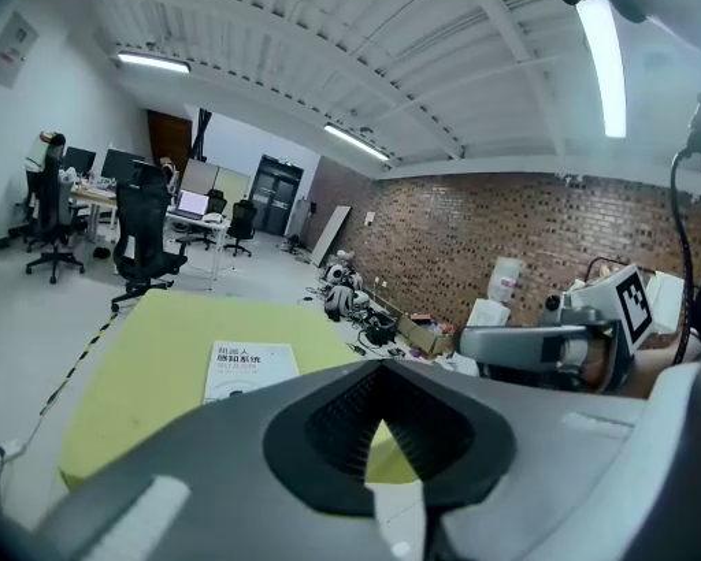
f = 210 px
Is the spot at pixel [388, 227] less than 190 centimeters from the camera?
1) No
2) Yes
1)
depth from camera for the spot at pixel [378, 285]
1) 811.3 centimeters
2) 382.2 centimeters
2)
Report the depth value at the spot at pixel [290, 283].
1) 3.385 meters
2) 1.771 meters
1)
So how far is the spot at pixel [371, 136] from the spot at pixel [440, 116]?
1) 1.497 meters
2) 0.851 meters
1)
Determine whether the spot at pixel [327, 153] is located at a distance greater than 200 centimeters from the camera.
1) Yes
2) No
1)
